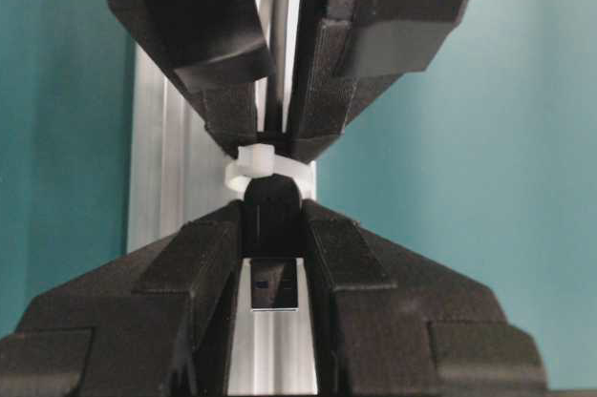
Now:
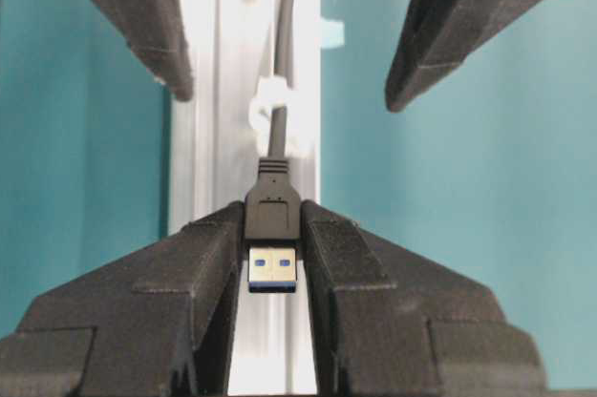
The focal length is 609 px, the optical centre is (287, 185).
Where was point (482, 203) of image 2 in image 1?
[516, 266]
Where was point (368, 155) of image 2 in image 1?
[374, 207]
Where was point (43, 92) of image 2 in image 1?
out of view
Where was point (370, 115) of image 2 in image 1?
[375, 159]
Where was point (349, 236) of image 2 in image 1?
on the gripper
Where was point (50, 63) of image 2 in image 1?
out of view
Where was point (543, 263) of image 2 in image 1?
[594, 341]
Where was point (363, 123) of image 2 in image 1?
[367, 168]
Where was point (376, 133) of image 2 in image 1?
[384, 180]
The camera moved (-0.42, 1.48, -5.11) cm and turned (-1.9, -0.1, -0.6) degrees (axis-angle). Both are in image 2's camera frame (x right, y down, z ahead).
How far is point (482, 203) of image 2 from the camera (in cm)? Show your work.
Same point in image 1: (516, 266)
Lens distortion: small
Without the rotation = (516, 266) rotated by (1.9, 0.1, 0.6) degrees = (516, 248)
Shift in y = 248 - 203 = 45 px
Pixels from centre = 248 - 185 = 63 px
Depth = (focal length × move down - pixels from centre × move ahead) / shift = (609 × 1.48 - 63 × (-5.11)) / 45 = (901.32 - (-321.93)) / 45 = 1223.25 / 45 = 27.2 cm
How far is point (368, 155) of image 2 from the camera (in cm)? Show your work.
Same point in image 1: (374, 207)
Lens distortion: small
Without the rotation = (374, 207) rotated by (1.9, 0.1, 0.6) degrees = (375, 188)
Shift in y = 188 - 155 = 33 px
Pixels from centre = 188 - 185 = 3 px
Depth = (focal length × move down - pixels from centre × move ahead) / shift = (609 × 1.48 - 3 × (-5.11)) / 33 = (901.32 - (-15.33)) / 33 = 916.65 / 33 = 27.8 cm
